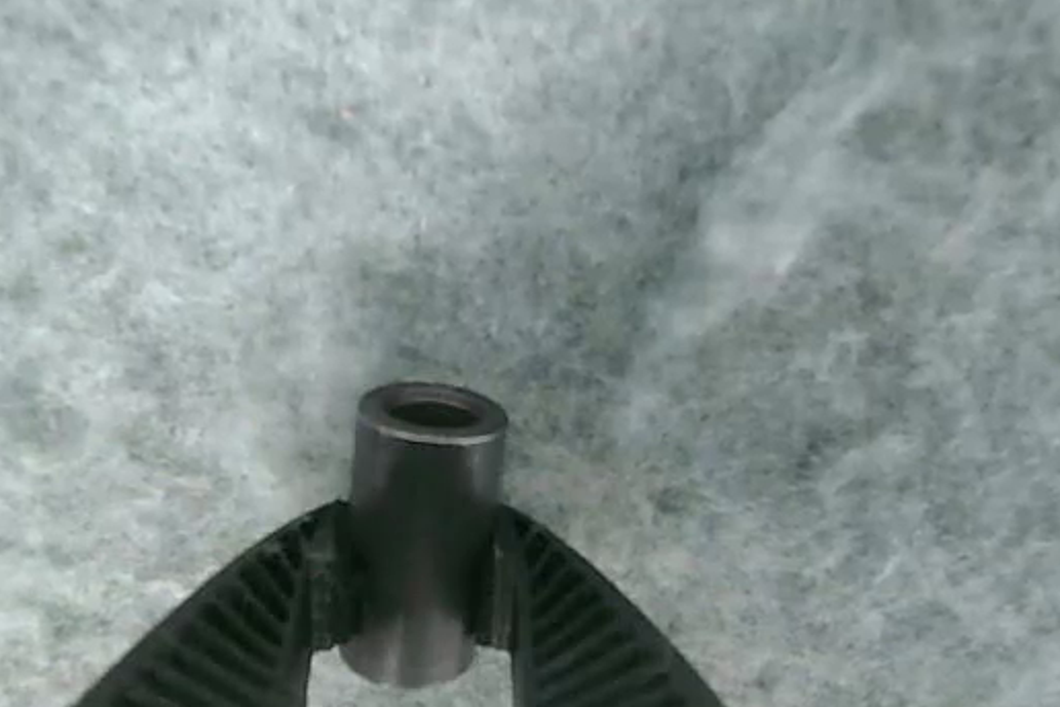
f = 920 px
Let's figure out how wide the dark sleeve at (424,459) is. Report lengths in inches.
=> 0.7 inches
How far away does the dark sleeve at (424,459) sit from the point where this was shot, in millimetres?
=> 108 millimetres
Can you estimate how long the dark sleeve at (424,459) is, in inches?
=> 1.5 inches
